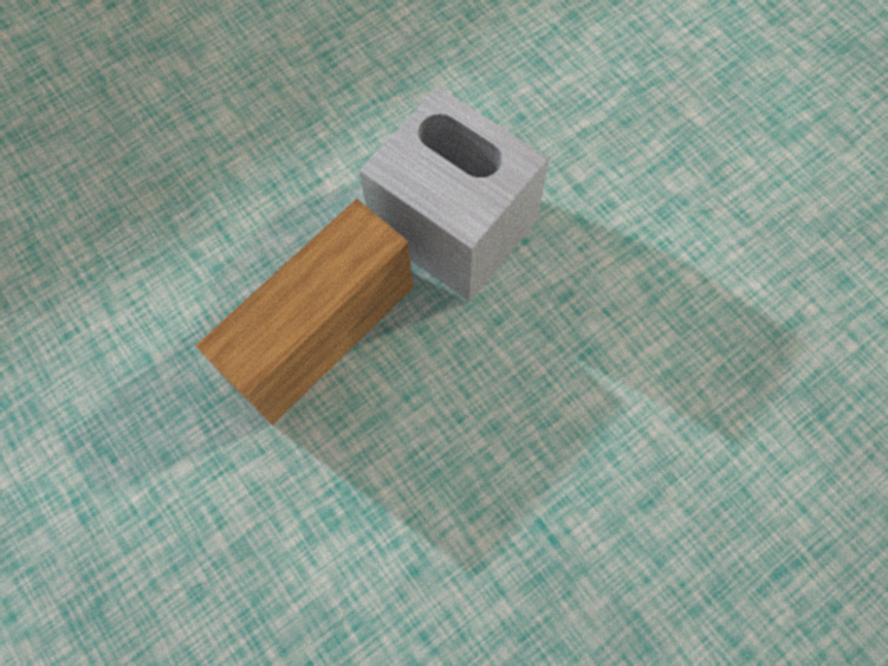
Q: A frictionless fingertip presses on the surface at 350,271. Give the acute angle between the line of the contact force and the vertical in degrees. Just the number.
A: 0
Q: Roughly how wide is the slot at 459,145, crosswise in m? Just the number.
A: 0.02
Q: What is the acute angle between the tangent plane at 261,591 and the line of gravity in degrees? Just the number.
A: 90
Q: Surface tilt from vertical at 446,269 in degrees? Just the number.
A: 0
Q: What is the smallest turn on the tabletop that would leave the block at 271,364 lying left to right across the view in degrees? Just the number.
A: 47
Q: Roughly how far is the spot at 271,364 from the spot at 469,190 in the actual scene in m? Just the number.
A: 0.11
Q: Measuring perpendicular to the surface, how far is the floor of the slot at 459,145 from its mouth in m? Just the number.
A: 0.03
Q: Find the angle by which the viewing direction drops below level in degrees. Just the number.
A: 69
